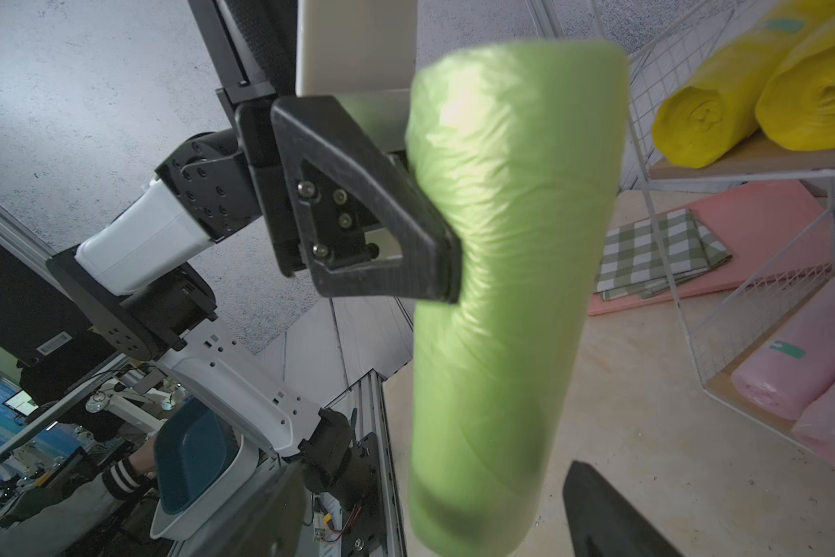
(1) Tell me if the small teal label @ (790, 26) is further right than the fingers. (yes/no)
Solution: yes
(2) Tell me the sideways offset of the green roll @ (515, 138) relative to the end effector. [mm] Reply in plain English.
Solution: Relative to the jaws, the side-to-side position of the green roll @ (515, 138) is 12 mm right.
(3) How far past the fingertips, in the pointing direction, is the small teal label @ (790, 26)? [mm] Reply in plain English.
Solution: Counting only the direction the gripper points, the small teal label @ (790, 26) is ahead of the jaw tips by 154 mm.
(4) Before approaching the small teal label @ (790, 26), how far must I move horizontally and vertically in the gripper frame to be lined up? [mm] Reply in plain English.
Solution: The sideways and vertical offset from the gripper's axis to the small teal label @ (790, 26) is 189 mm right and 128 mm up.
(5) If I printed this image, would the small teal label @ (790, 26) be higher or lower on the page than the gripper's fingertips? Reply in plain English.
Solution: The small teal label @ (790, 26) is higher in the image.
